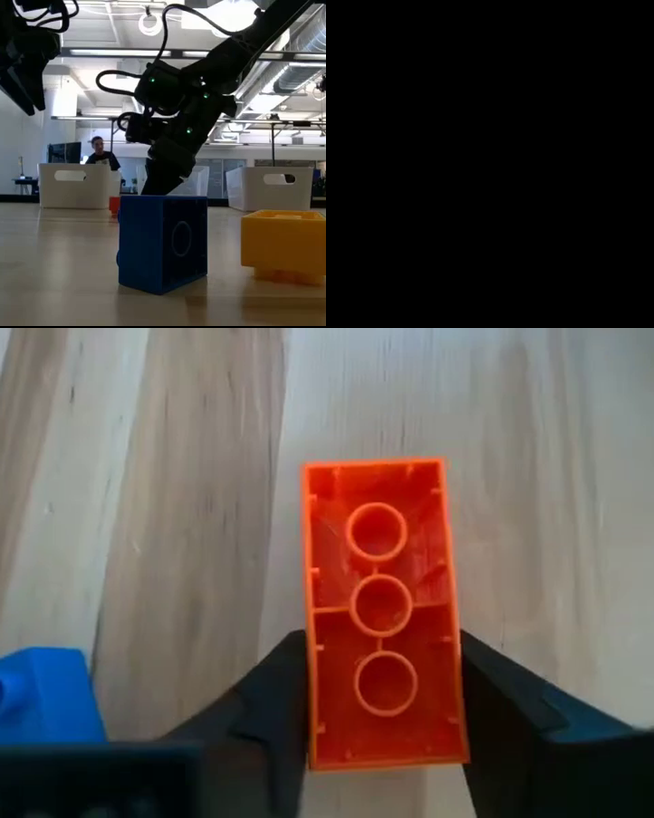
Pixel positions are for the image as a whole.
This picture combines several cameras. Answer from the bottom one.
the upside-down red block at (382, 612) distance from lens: 3.7 inches
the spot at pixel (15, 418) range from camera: 5.0 inches
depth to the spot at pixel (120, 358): 5.1 inches
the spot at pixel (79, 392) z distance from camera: 5.0 inches
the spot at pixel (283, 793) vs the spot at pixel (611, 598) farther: The spot at pixel (611, 598)
